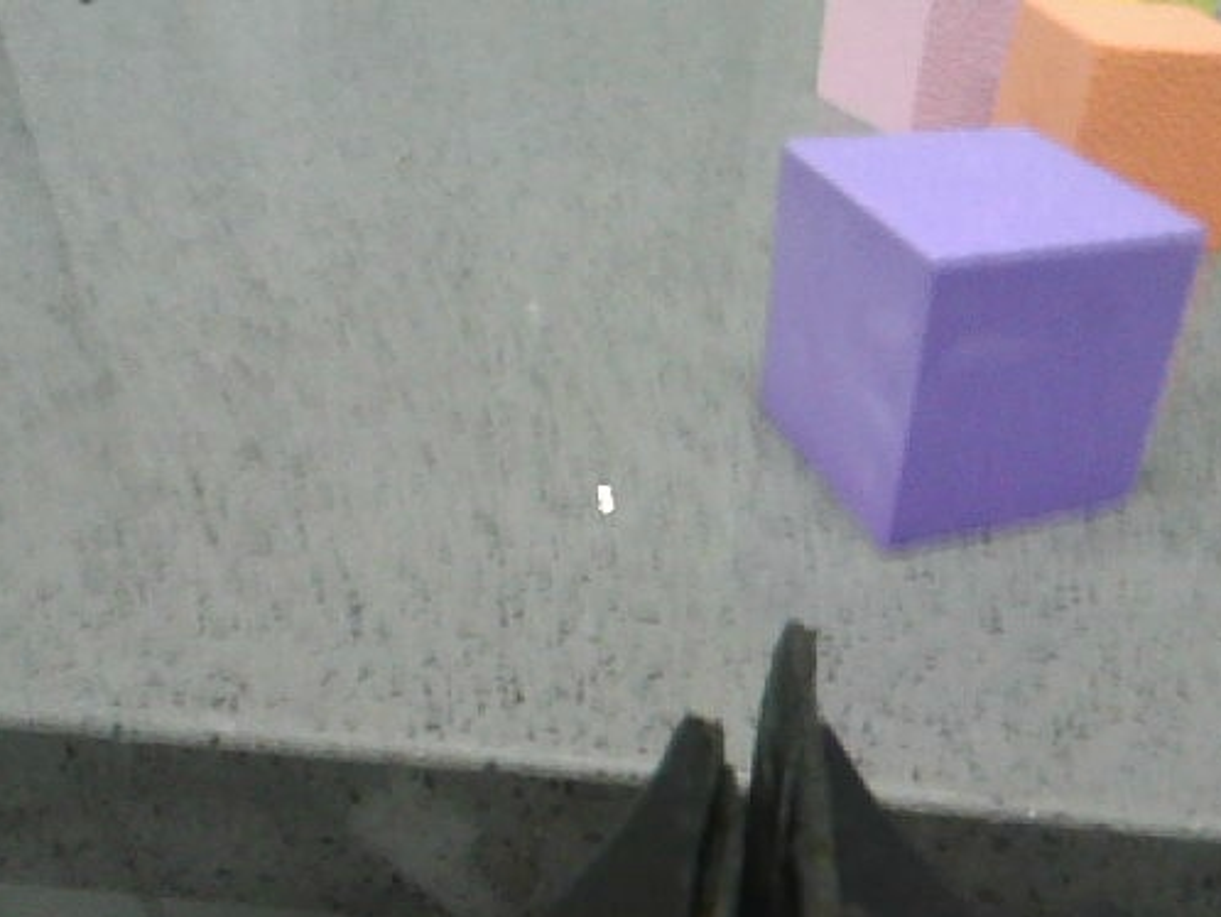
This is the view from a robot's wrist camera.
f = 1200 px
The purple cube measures 0.081 m across.
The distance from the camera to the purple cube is 0.209 m.
